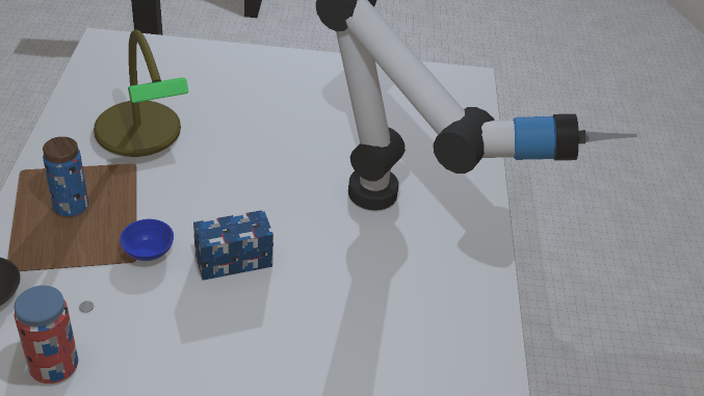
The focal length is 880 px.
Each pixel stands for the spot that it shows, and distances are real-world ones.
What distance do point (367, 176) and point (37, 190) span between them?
600 mm

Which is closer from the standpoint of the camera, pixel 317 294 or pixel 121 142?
pixel 317 294

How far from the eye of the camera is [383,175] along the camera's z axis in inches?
61.73

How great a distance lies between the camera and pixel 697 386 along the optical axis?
7.830ft

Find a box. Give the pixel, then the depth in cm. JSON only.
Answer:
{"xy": [233, 244], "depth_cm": 144.6}

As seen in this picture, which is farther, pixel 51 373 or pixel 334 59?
pixel 334 59

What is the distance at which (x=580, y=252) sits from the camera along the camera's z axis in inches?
107.22

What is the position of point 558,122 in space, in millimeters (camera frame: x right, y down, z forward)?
(300, -110, 1276)

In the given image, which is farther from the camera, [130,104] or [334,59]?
[334,59]

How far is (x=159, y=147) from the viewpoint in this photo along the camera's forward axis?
5.568 ft

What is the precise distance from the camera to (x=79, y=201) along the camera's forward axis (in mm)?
1543

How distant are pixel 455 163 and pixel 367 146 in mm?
287

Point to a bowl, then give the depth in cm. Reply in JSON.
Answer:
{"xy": [147, 239], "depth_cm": 153.0}

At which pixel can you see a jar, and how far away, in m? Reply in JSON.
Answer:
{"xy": [46, 334], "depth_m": 1.229}

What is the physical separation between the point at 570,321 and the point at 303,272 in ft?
4.094

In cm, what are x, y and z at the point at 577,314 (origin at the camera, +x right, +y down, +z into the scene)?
(64.8, 33.4, 253.8)

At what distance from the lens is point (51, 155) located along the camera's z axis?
4.806ft

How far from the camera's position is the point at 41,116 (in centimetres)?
175.8

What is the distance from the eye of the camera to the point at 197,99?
6.037ft

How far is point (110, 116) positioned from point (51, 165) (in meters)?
0.293
